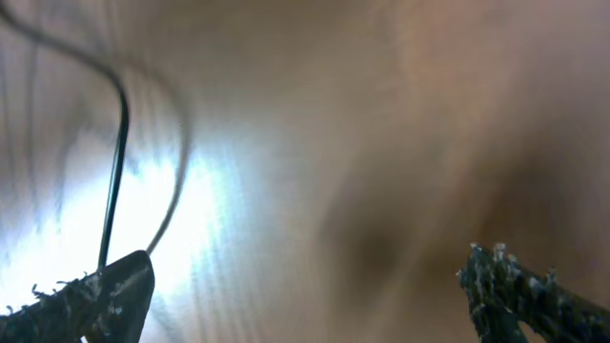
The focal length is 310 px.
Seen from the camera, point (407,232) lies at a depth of 20 centimetres.
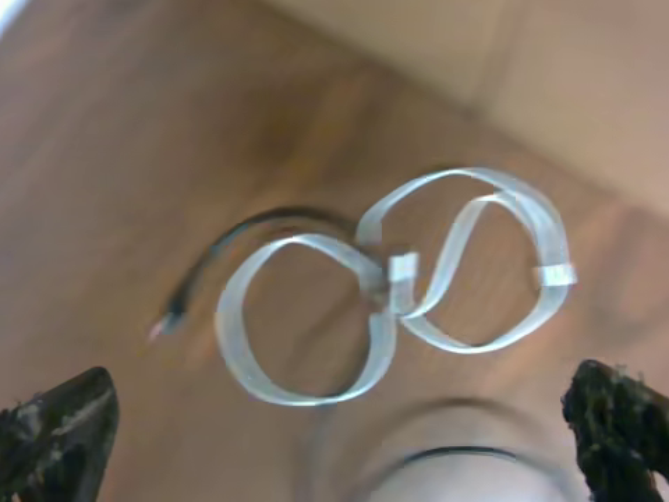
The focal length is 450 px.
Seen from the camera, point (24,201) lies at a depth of 38 centimetres.
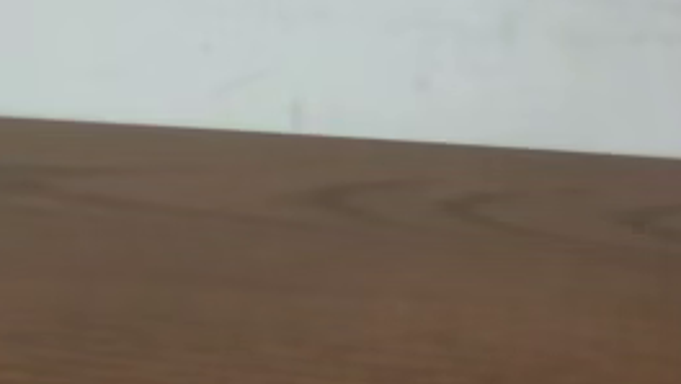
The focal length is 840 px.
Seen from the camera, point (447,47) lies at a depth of 59 centimetres.
